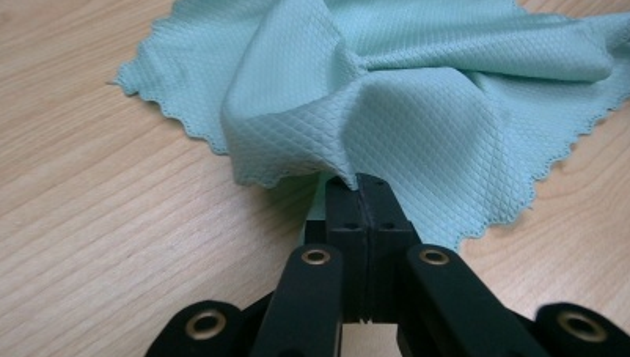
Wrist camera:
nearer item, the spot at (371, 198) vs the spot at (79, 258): the spot at (371, 198)
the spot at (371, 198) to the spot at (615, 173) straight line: 0.14 m
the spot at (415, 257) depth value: 0.07 m
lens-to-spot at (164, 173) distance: 0.14 m
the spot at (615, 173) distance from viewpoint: 0.16 m
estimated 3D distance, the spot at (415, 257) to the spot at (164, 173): 0.11 m
